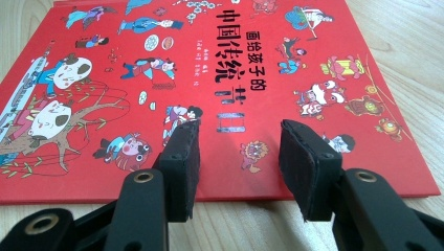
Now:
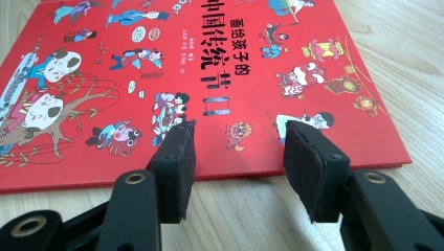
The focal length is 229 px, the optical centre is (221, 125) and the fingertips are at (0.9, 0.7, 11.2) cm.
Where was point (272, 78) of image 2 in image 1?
[290, 96]
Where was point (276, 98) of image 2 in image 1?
[294, 117]
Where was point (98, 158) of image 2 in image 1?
[106, 172]
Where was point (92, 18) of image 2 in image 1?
[105, 24]
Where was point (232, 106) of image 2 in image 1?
[248, 123]
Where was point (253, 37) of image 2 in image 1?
[270, 50]
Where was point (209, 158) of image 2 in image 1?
[222, 179]
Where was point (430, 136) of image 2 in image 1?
out of view
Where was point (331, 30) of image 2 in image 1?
[351, 47]
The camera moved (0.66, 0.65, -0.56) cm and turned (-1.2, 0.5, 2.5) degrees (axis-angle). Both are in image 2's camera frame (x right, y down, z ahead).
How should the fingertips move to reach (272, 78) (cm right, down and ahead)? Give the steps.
Match in image 1: (290, 96)
Lens distortion: small, but the shift is too small to rely on once the turn is undone
Estimated depth ≈ 13.6 cm
Right of the camera = (x - centre x) · depth / focal length = (272 - 221) · 13.6 / 229 = 3.0 cm
Down from the camera = (y - centre y) · depth / focal length = (78 - 125) · 13.6 / 229 = -2.8 cm
Offset = (right, down, depth) - fingertips = (3.0, -2.8, 13.6) - (0.9, 0.7, 11.2) = (2.1, -3.5, 2.4) cm
If I closed now, would that point be between the fingertips? no
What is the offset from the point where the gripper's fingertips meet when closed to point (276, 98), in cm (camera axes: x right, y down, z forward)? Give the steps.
Match in image 1: (294, 117)
Lens distortion: small
Corrected for the turn = (294, 117) rotated by (1.2, -0.5, -2.5) degrees = (291, 109)
Parallax in x = 291 - 276 = 15 px
Pixels from centre = 291 - 221 = 70 px
Depth = (focal length · move right - pixels from centre · move ahead) / parallax = (229 · 0.66 - 70 · (-0.56)) / 15 = (151.14 - (-39.2)) / 15 = 190.34 / 15 = 12.7 cm
Right of the camera = (x - centre x) · depth / focal length = (276 - 221) · 12.7 / 229 = 3.1 cm
Down from the camera = (y - centre y) · depth / focal length = (98 - 125) · 12.7 / 229 = -1.5 cm
Offset = (right, down, depth) - fingertips = (3.1, -1.5, 12.7) - (0.9, 0.7, 11.2) = (2.2, -2.2, 1.5) cm
If I closed now, would that point be between the fingertips? no
